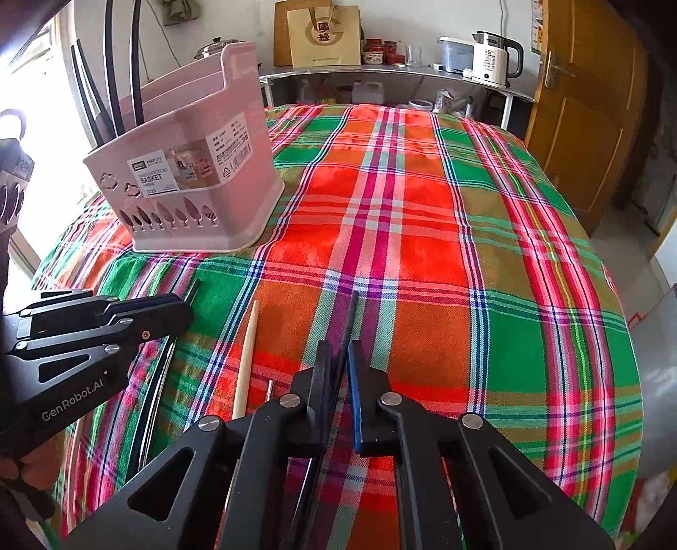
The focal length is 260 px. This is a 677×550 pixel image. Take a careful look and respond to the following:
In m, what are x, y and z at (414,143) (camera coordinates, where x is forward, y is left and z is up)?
(0.275, -0.094, 0.171)

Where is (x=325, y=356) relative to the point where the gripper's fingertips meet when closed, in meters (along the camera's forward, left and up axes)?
(-0.026, 0.006, 0.007)

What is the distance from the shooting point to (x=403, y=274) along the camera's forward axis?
0.151m

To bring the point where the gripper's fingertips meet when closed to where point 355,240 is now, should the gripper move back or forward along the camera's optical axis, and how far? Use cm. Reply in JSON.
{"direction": "forward", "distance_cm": 4.2}

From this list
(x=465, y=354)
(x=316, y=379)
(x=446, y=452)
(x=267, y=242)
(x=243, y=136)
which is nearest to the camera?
(x=446, y=452)

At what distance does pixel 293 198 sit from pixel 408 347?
0.503ft

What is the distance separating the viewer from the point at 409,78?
1001 mm

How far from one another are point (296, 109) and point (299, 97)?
1.003 metres

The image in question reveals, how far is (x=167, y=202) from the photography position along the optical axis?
15.1 cm

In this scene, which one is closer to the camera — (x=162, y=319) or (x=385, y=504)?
(x=385, y=504)

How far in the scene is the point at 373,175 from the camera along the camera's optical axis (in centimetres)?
22.4

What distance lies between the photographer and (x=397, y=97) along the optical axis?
109.8 centimetres

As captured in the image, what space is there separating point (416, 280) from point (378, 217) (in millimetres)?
62

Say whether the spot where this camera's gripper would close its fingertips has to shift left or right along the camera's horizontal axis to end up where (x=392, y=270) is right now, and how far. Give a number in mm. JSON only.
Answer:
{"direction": "right", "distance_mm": 32}

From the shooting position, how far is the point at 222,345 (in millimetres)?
134

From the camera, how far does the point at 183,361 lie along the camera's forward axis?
0.129 meters

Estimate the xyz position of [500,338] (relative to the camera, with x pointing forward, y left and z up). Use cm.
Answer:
(12.0, -9.0, -3.0)

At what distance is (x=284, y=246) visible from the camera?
0.171 meters

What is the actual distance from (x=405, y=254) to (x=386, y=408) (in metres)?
0.109

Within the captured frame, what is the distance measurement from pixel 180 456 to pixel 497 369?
5.50 inches

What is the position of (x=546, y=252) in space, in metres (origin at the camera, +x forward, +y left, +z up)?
(0.153, -0.163, 0.024)

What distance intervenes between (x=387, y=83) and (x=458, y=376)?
143.9 cm

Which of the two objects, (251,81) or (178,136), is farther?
(251,81)

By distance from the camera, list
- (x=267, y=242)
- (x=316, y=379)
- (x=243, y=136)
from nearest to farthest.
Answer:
(x=316, y=379) < (x=243, y=136) < (x=267, y=242)

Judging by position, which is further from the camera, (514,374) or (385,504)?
(514,374)

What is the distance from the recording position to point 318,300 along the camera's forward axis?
146 mm

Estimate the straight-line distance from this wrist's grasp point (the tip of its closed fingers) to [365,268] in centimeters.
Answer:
5.6
